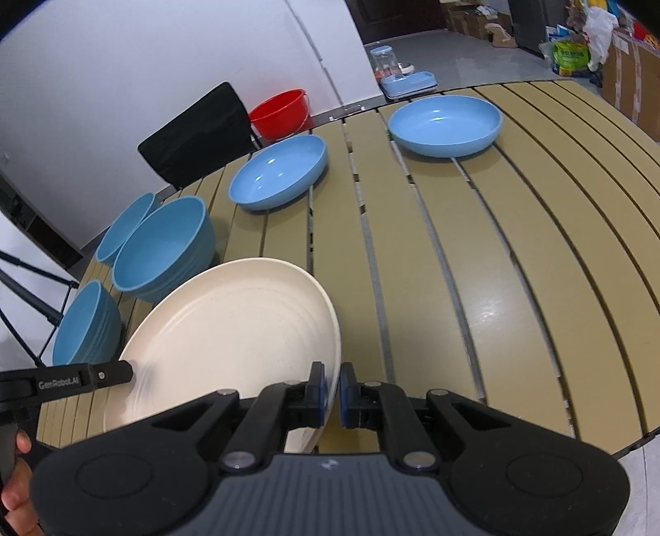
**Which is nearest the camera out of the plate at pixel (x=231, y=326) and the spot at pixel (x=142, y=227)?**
The plate at pixel (x=231, y=326), I think.

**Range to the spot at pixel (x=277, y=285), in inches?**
Around 7.6 inches.

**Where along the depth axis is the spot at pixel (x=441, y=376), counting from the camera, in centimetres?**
Approximately 19.6 centimetres.

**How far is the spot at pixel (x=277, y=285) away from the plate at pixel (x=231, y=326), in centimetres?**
Estimated: 4.3 centimetres.

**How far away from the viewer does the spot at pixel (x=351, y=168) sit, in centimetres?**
Maybe 36.5 centimetres.

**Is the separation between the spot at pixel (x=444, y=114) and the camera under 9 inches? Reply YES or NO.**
NO

